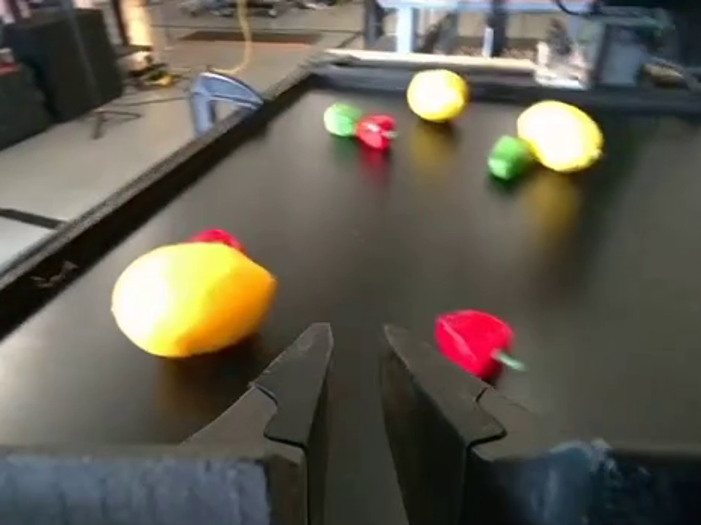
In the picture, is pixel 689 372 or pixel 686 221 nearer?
pixel 689 372

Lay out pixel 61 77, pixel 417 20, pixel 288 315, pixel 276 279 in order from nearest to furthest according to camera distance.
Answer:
pixel 288 315, pixel 276 279, pixel 417 20, pixel 61 77

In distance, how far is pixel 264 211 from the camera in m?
0.386

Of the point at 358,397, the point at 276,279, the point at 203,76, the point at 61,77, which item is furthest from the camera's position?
the point at 61,77

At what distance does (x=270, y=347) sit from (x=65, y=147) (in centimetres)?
291.2

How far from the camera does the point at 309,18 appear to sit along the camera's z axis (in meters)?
4.615

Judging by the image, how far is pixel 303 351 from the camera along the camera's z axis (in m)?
0.087

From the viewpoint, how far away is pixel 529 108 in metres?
0.552

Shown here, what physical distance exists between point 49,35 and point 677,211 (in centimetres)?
336.5

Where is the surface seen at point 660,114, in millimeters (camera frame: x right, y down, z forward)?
(320, -153, 528)

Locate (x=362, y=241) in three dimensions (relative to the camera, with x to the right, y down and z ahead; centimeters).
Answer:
(0.8, -1.5, 34.9)

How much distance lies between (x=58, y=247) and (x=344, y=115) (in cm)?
29.3

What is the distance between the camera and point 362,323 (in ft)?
0.923

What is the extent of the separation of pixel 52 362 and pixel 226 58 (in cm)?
385.3

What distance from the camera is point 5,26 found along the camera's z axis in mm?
2723

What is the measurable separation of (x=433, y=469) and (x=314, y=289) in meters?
0.236

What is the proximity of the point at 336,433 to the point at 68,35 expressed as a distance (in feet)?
11.302

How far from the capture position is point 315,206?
1.276 ft

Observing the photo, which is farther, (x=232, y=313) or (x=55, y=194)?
(x=55, y=194)

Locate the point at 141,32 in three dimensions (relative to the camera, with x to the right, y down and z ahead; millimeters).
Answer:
(-1650, -1816, 3745)

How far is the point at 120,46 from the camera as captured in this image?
367.6 centimetres

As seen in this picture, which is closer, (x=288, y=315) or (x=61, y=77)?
(x=288, y=315)

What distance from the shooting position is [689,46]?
0.518m
